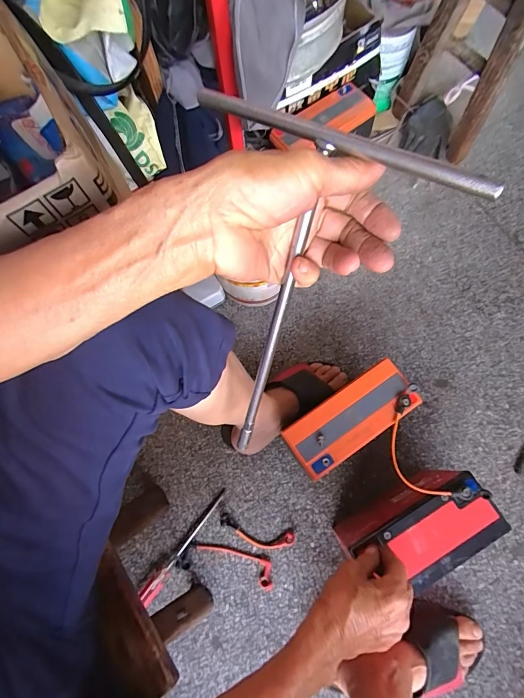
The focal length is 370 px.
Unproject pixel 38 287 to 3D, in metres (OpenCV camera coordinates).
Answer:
(-0.120, -0.033, 0.197)

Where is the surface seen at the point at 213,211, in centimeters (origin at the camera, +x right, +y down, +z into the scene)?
(-2.5, -7.0, 18.8)

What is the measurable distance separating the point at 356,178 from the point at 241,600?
24.41 inches

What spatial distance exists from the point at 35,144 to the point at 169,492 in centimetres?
52.7

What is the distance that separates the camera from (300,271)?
243 mm

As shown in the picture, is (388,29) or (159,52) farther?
(388,29)

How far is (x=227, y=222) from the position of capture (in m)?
0.19

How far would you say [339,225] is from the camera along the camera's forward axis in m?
0.25

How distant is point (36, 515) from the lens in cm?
28.7

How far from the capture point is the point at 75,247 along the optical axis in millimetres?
197

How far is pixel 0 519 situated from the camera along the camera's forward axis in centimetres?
28.8

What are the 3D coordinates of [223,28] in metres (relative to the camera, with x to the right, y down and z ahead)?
(-0.048, -0.400, 0.460)

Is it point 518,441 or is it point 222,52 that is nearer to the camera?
point 222,52

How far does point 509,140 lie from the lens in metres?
0.83

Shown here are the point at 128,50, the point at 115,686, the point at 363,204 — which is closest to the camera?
the point at 363,204

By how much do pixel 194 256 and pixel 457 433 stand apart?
61.1 centimetres

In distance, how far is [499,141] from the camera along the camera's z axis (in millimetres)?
828

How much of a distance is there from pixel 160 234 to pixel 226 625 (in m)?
0.62

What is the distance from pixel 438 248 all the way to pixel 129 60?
2.030 ft

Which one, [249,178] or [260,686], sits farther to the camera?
[260,686]

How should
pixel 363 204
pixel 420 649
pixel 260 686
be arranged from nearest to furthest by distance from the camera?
1. pixel 363 204
2. pixel 260 686
3. pixel 420 649

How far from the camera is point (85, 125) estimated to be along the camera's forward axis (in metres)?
0.41

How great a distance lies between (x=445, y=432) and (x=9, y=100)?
0.75 metres
